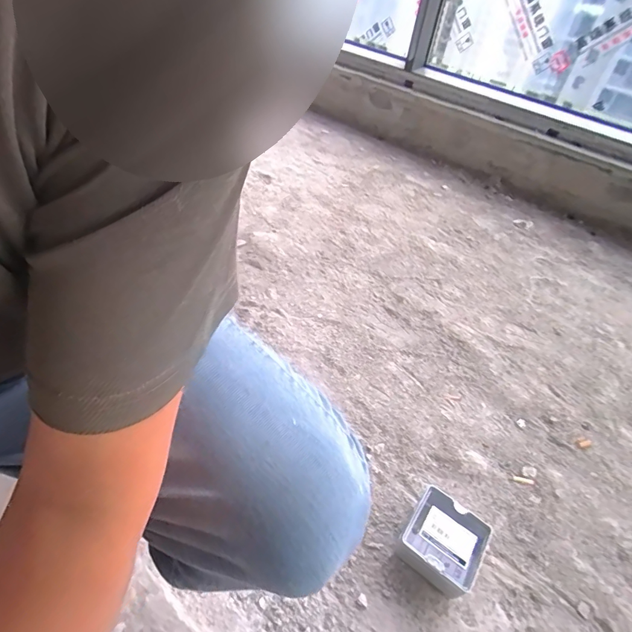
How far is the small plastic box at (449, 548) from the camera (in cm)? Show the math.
Edge pixels: (409, 519), (479, 569)
Physical size ≈ 12.3 cm
Size in the image = sqrt((479 - 409)^2 + (569 - 519)^2) = 86 px
Focal length ≈ 400 px
Distance = focal length * physical size / size in the image = 400 * 12.3 / 86 = 57.2 cm
